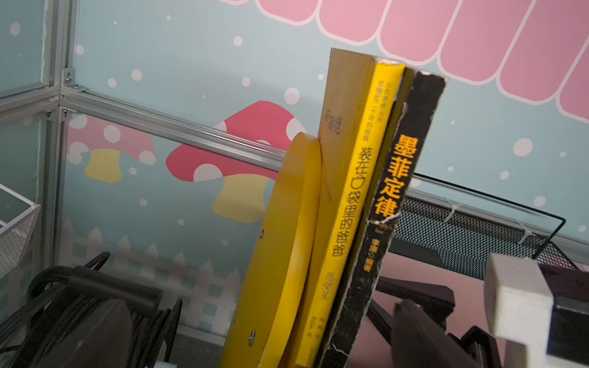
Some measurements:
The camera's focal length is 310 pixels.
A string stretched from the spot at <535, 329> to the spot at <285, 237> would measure 5.3 inches.
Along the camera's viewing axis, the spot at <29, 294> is 13.5 inches out.
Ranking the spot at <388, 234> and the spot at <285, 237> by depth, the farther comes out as the spot at <285, 237>.
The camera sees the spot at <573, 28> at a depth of 20.6 inches.
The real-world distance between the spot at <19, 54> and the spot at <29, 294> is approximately 12.5 inches.
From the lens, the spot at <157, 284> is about 26.9 inches away.
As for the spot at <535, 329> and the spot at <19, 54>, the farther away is the spot at <19, 54>.
